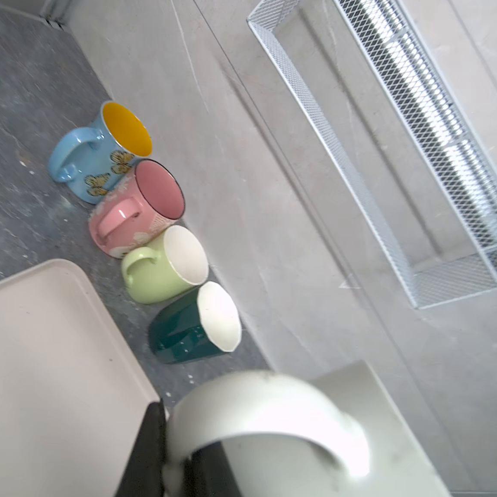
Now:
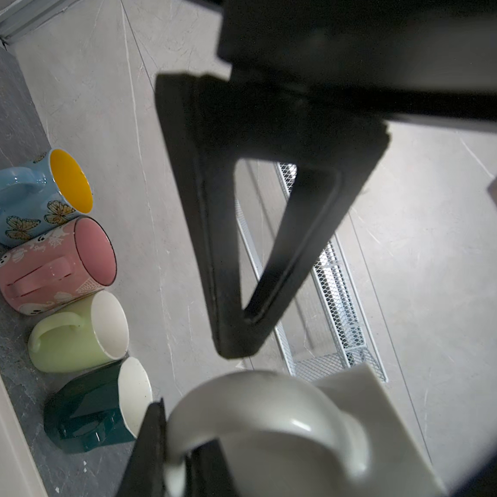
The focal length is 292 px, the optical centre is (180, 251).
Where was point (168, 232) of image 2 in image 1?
[240, 160]
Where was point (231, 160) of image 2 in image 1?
moved
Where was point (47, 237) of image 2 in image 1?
[117, 186]
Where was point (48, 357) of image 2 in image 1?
[141, 289]
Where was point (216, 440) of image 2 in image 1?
on the gripper
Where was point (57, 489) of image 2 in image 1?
[168, 394]
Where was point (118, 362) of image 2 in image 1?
[198, 287]
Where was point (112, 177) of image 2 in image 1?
[176, 119]
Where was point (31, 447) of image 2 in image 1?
[141, 360]
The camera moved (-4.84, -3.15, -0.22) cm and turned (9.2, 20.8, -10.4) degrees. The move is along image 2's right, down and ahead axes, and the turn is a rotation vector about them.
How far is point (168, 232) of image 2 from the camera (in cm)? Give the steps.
In image 1: (240, 160)
Lens distortion: small, but non-square pixels can throw off triangulation
Depth by eye ~ 58.6 cm
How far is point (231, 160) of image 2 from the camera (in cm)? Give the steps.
In image 1: it moved, so can't triangulate
Depth by eye ~ 6.8 cm
